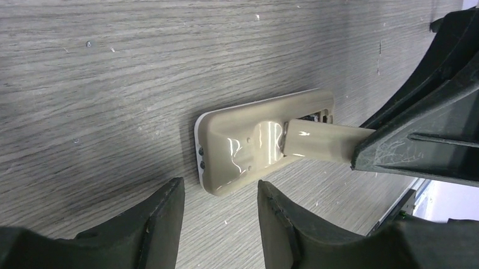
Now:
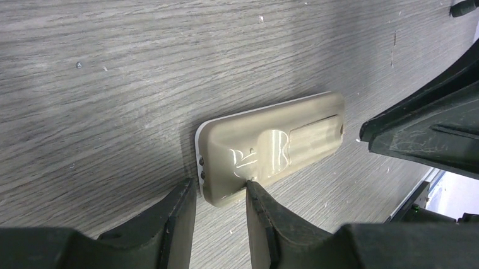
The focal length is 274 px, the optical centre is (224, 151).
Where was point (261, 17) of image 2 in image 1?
[257, 16]
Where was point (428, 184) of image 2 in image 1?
[414, 192]
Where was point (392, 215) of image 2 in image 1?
[380, 221]
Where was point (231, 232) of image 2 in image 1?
[226, 222]
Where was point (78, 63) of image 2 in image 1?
[88, 42]
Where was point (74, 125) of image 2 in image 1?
[81, 100]
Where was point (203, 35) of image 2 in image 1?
[204, 27]
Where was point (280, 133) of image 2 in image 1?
[275, 124]
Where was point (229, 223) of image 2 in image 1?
[224, 214]
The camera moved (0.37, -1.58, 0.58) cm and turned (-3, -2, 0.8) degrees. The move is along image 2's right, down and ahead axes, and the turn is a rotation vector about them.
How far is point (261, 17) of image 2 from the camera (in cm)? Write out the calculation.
In image 1: (257, 16)
Lens distortion: small
Corrected for the turn = (257, 16) rotated by (3, 2, -0.8) degrees = (266, -4)
Disparity in y = -4 - 17 = -21 px
Pixels from centre = -4 - 151 = -155 px
Depth = (focal length × move down - pixels from centre × move ahead) / disparity = (274 × (-1.58) - (-155) × 0.58) / (-21) = (-432.92 - (-89.9)) / (-21) = -343.02 / (-21) = 16.3 cm
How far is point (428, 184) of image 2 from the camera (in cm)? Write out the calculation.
In image 1: (414, 192)
Lens distortion: small
Corrected for the turn = (414, 192) rotated by (3, 2, -0.8) degrees = (428, 176)
Disparity in y = 176 - 184 = -8 px, too small to triangulate
Estimated depth ≈ 50.6 cm
